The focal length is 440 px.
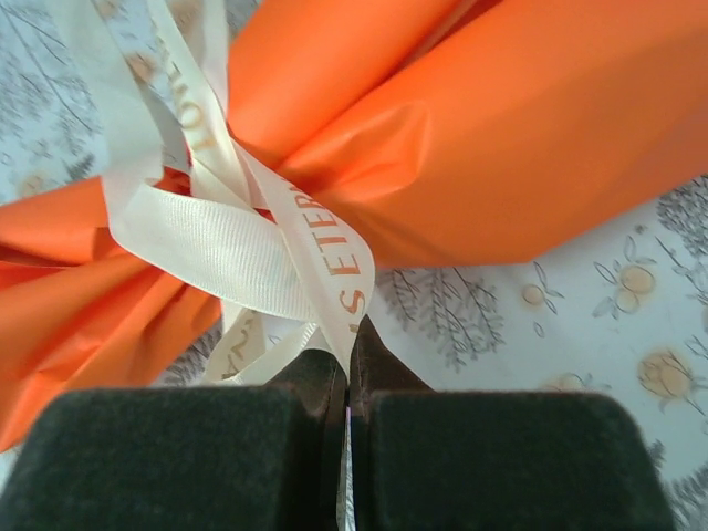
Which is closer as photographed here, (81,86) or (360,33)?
(360,33)

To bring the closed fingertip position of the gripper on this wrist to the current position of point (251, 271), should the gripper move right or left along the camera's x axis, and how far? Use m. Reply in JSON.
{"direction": "left", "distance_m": 0.025}

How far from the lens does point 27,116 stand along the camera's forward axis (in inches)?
9.18

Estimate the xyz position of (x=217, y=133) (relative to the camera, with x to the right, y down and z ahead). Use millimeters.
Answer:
(-45, -42, 140)

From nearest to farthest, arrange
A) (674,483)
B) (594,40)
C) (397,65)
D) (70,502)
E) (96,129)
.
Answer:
(70,502) < (594,40) < (397,65) < (674,483) < (96,129)

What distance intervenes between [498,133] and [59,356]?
0.537 feet

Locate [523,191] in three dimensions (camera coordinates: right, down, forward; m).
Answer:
(0.052, -0.022, 0.134)

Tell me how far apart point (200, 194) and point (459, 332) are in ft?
0.38

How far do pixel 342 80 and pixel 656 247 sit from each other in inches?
5.73

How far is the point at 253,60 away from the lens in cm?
14.2

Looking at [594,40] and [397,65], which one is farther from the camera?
[397,65]

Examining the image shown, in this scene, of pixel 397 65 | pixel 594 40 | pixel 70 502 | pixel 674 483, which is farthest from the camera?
pixel 674 483

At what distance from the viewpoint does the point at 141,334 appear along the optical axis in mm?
152

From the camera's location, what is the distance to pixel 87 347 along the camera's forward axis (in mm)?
152

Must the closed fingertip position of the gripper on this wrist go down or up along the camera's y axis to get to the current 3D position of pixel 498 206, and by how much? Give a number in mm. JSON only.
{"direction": "up", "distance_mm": 37}

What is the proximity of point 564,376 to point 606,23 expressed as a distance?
126 mm

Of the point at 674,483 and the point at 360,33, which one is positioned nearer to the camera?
the point at 360,33

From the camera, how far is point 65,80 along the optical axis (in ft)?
0.77

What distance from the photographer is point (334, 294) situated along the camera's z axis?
0.11 metres

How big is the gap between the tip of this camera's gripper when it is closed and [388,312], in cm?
4.2

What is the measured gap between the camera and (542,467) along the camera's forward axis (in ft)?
0.10

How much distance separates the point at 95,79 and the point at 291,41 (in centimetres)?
15.5

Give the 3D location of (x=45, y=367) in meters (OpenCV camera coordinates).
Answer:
(-0.110, 0.037, 0.152)

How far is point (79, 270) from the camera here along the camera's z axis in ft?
0.49

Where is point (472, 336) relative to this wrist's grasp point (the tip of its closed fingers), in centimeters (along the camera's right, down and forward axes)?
(5.1, 1.1, 3.3)

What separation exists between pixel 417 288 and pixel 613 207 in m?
0.08

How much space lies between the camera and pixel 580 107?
0.12m
